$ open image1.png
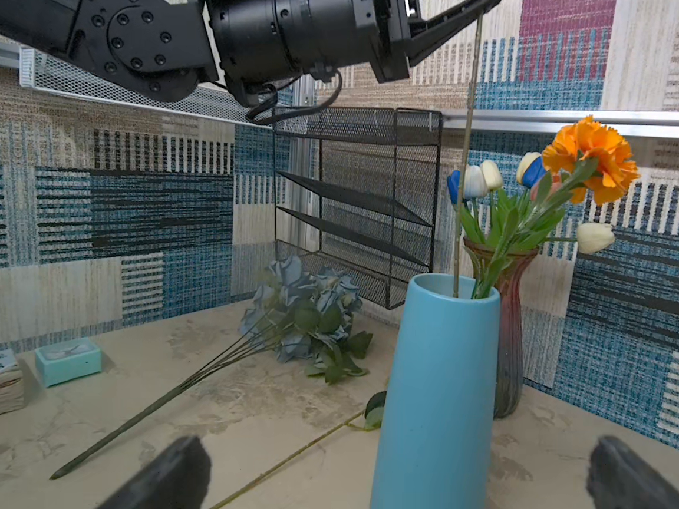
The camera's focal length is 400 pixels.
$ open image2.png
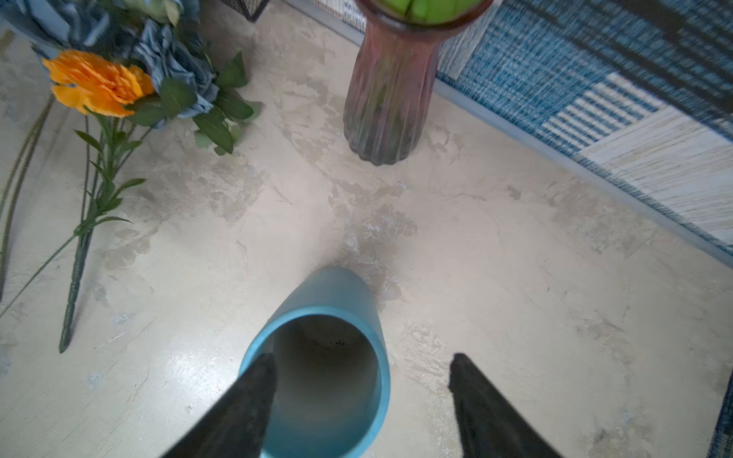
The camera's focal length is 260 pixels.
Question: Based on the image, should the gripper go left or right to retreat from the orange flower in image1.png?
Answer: Left.

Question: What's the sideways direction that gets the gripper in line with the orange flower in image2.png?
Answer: Left.

